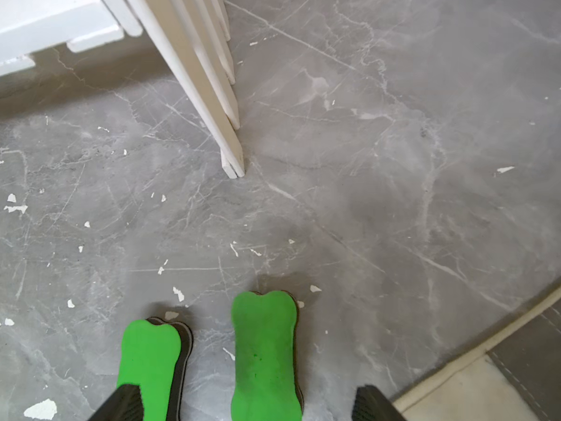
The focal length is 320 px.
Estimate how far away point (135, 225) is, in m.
0.238
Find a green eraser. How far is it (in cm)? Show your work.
Location: (268, 408)
Edges: (235, 365), (294, 365)
Span in the image = 294 - 235 = 59 px
True span ~ 3.3 cm
Distance = focal length * true span / span in the image = 320 * 3.3 / 59 = 17.9 cm
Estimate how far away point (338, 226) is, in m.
0.205
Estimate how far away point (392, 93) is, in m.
0.217
